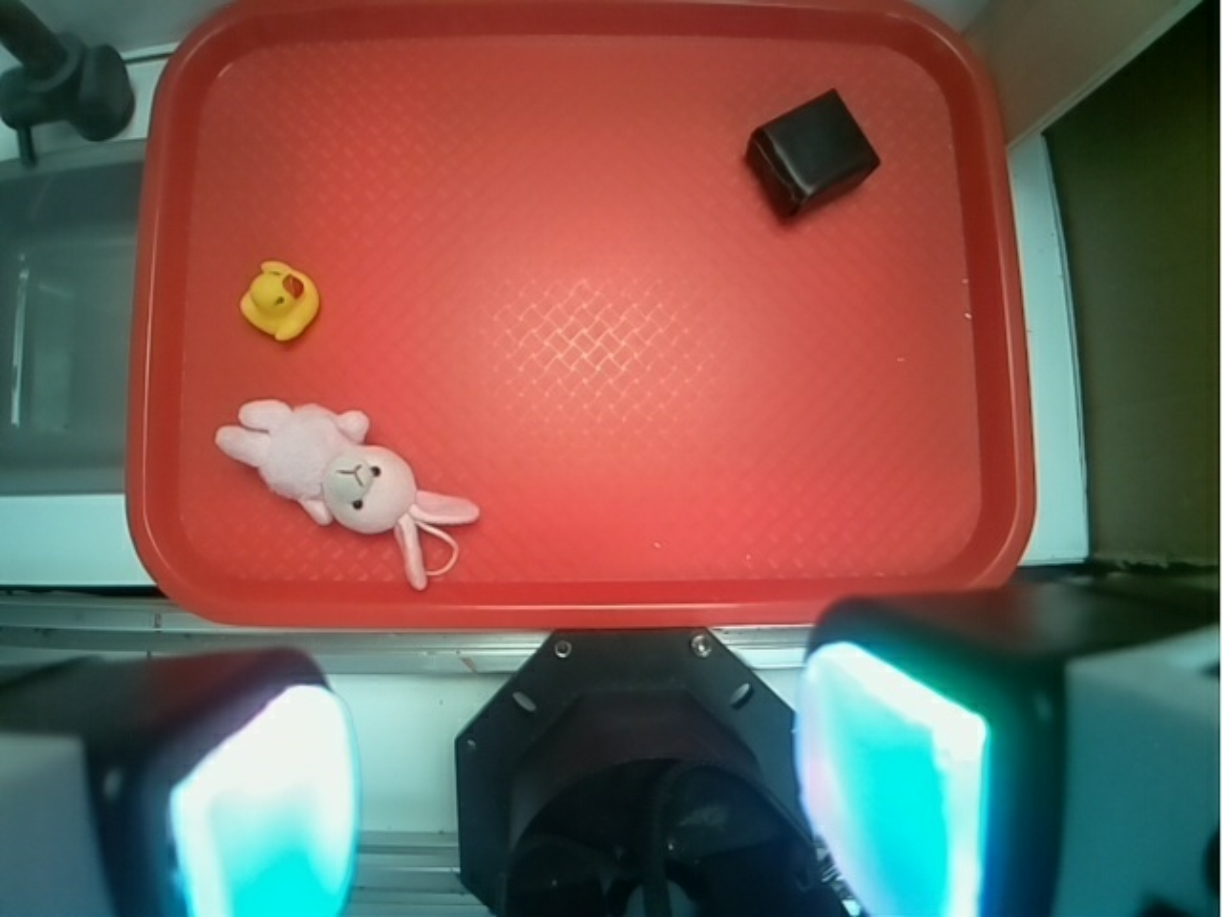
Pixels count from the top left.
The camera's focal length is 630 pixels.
(1) Trimming the image upward from its lower edge, which of the bunny or the duck is the first to be trimmed off?
Solution: the bunny
(2) If the bunny were pushed sideways toward the image's nearest edge, would it go left or right?
Solution: left
